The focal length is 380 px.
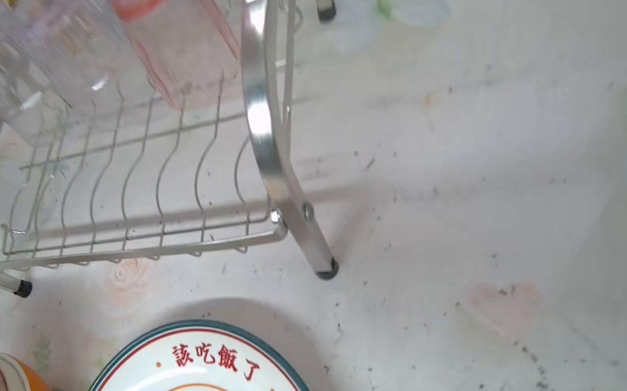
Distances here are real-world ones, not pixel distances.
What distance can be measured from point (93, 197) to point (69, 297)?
9.9 centimetres

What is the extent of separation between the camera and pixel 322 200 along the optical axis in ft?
0.985

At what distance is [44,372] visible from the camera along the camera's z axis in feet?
0.930

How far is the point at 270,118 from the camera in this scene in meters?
0.165

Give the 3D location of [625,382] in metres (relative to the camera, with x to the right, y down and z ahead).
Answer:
(0.152, 0.090, 0.217)

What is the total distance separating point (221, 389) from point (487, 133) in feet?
0.794

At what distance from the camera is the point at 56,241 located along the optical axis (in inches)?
13.70

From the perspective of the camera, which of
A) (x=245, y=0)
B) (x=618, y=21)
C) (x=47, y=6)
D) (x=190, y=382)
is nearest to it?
(x=245, y=0)

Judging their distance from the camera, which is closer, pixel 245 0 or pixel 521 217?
pixel 245 0

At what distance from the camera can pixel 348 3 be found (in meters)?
0.386

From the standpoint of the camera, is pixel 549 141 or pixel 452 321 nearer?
pixel 452 321

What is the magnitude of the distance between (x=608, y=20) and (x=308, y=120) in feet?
0.648

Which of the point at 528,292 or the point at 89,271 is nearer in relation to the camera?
the point at 528,292

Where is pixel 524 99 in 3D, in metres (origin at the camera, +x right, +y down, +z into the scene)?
(0.134, -0.056, 0.302)

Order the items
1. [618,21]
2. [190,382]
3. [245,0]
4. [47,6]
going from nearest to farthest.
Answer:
[245,0] → [190,382] → [47,6] → [618,21]

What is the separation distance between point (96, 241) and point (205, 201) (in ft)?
0.391

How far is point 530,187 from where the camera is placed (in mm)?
273

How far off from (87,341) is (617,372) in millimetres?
356

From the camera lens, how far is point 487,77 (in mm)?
317

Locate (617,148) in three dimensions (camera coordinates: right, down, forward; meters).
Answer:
(0.171, -0.022, 0.274)

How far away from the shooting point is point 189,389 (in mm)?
240

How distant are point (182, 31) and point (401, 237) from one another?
197mm

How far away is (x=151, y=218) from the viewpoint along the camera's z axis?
1.089 feet
